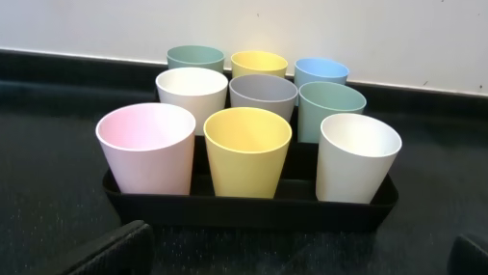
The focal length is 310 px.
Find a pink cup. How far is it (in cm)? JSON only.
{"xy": [144, 131], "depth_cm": 28.9}
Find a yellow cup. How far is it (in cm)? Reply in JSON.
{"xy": [247, 131], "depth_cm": 31.8}
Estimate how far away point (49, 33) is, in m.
0.487
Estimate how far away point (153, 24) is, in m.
0.484
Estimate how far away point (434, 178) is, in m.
0.422
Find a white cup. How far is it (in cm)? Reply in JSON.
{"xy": [361, 144], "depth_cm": 33.0}
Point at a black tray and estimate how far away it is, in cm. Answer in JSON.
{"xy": [295, 211], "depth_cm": 28.8}
